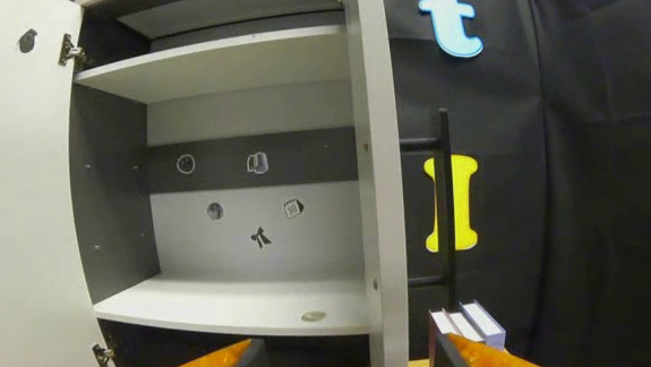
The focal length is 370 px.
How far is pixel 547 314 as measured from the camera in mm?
977

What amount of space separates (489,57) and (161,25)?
908mm

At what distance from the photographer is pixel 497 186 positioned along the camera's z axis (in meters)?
0.988

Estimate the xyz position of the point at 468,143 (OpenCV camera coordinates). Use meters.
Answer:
(0.410, -0.131, 0.981)

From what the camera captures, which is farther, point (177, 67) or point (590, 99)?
point (590, 99)

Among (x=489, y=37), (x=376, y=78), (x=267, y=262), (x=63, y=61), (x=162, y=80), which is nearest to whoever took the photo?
(x=376, y=78)

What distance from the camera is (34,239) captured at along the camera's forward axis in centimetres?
38.1

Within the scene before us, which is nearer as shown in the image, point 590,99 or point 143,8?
point 143,8

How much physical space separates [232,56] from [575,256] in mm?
1073

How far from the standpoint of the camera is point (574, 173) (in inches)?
34.71

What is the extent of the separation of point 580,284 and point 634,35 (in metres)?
0.823

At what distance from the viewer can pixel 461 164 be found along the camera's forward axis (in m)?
0.986

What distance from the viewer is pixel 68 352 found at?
394 millimetres

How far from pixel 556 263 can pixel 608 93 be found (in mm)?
609

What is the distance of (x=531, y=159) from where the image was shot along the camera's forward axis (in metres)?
0.976

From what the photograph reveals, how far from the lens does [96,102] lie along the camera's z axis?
0.547 meters

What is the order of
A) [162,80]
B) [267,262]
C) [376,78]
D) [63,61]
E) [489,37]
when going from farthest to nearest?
[489,37], [267,262], [162,80], [63,61], [376,78]

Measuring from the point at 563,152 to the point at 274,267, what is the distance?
895 mm

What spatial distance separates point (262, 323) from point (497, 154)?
0.846 metres

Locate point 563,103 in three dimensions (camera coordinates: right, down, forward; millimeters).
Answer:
(709, -271, 893)

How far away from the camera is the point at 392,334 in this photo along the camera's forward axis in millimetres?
188

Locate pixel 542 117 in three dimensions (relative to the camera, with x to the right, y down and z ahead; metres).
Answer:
(0.674, -0.234, 0.966)

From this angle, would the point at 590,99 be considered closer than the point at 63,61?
No
